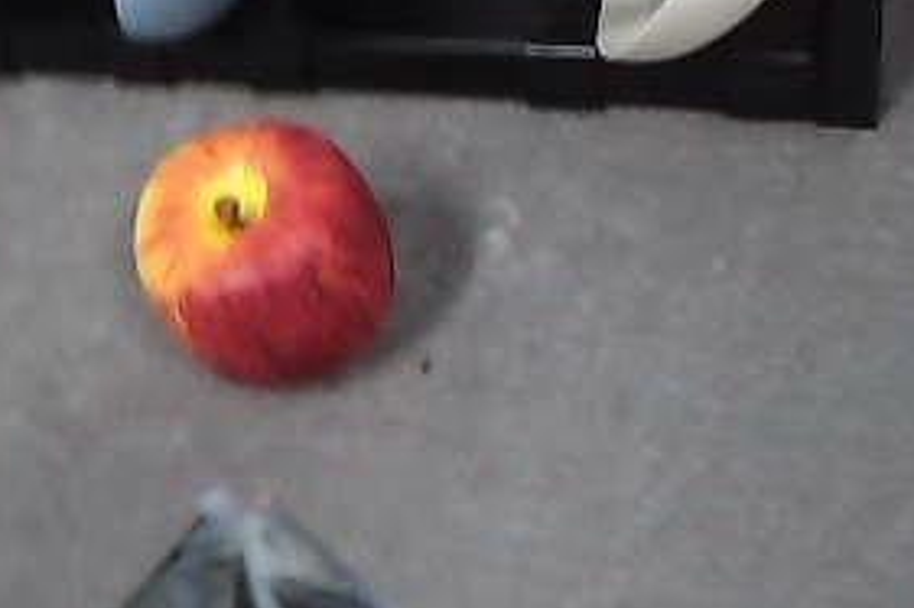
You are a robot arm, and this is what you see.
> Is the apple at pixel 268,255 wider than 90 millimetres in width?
Nope
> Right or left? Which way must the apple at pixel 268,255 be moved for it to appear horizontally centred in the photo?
Right
